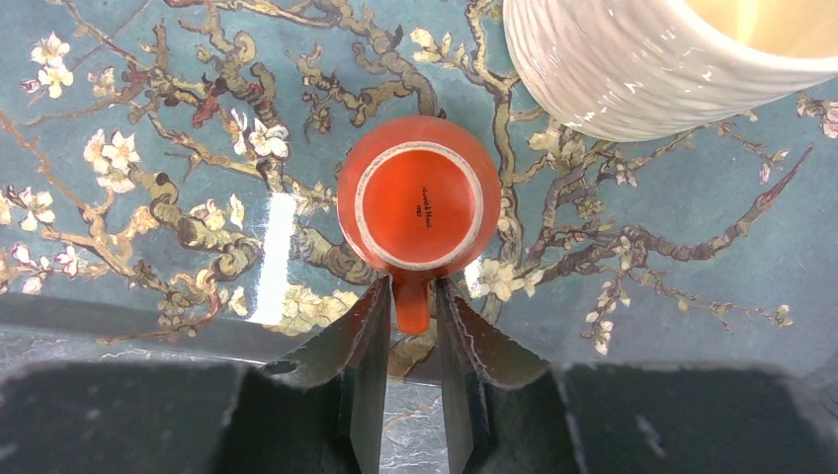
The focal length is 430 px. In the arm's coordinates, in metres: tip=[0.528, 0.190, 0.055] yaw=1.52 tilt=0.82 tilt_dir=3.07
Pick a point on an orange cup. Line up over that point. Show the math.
Orange cup: pixel (417, 180)
Spot straight below the gripper: (412, 286)
Gap right in the picture: about 0.001 m
Gap up in the picture: about 0.036 m
Picture right, in the arm's axes = (cos(yaw), sin(yaw)) = (cos(1.52), sin(1.52)) = (0.051, 0.999)
Picture up, in the arm's axes = (-sin(yaw), cos(yaw)) = (-0.999, 0.051)
Move = gap right * picture right + gap up * picture up = 0.001 * (0.051, 0.999) + 0.036 * (-0.999, 0.051) = (-0.036, 0.003) m
New position = tip + move = (0.528, 0.190) + (-0.036, 0.003) = (0.492, 0.193) m
Length of the move = sqrt((-0.036)^2 + 0.003^2) = 0.036 m
Lined up before the move (within 0.02 m)? 0.036 >= 0.02, so no
